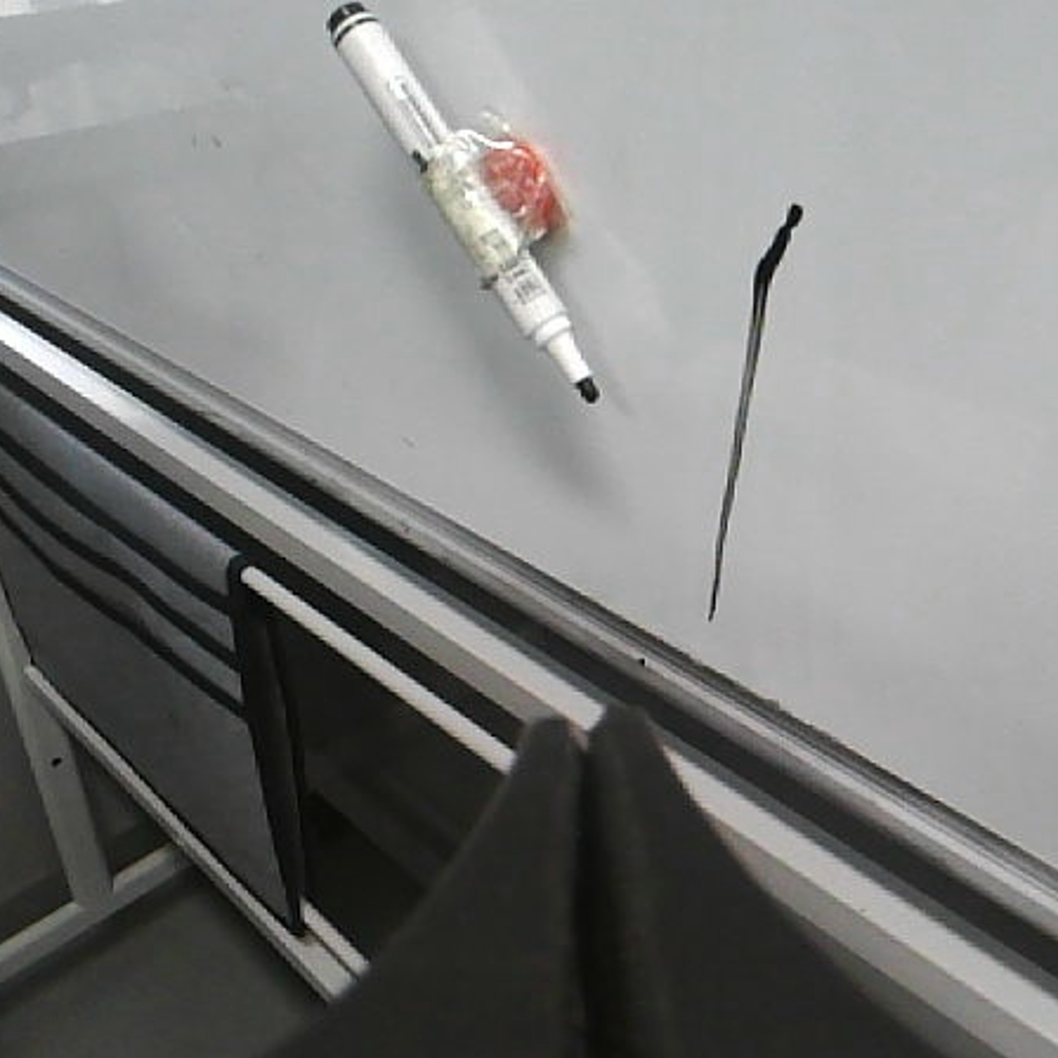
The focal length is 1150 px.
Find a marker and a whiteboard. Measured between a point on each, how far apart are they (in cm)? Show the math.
Marker: at (485, 227), depth ≈ 32.6 cm
Whiteboard: at (1037, 567), depth ≈ 26.6 cm
Difference across the image ≈ 16.1 cm
Depth difference = 32.6 - 26.6 = 6.0 cm
Distance = √(difference across the image² + depth difference²) = √(16.1² + 6.0²) = 17.2 cm
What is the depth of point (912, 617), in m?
0.30
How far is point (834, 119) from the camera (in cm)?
26.1
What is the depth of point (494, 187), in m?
0.33
